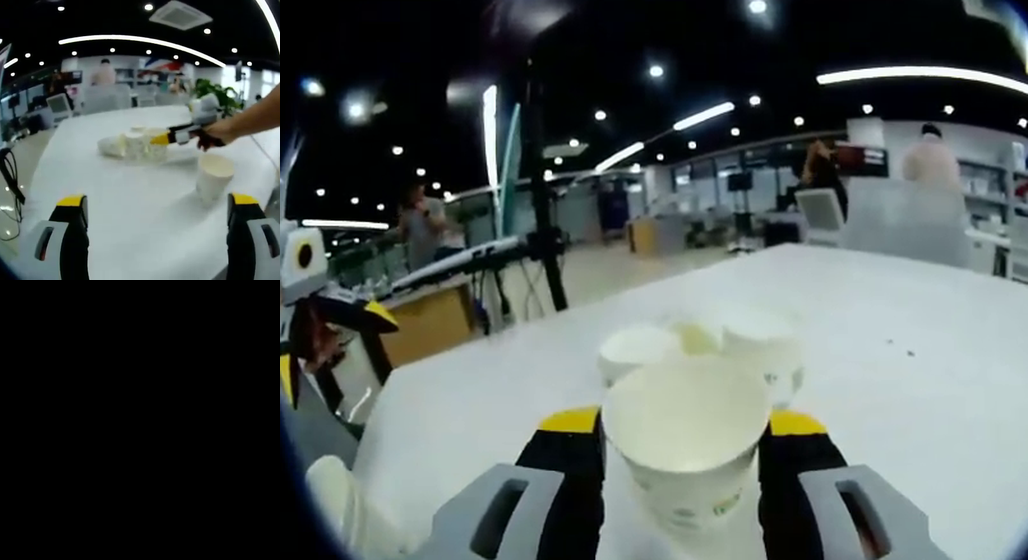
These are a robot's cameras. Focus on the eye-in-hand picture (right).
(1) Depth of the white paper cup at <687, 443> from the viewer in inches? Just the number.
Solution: 3.3
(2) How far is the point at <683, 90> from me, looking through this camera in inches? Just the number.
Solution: 133.1
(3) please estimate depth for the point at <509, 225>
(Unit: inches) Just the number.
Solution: 16.8
